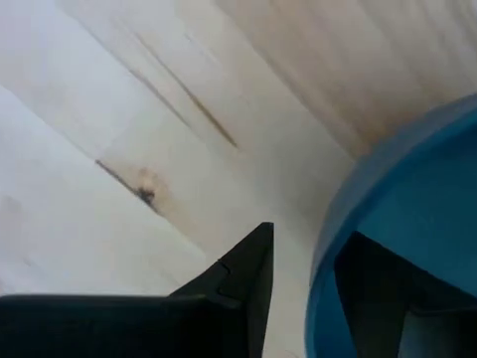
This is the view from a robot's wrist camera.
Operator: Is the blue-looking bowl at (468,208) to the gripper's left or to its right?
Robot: Right
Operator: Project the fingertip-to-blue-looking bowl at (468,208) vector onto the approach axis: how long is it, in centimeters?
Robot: About 4.6 centimeters
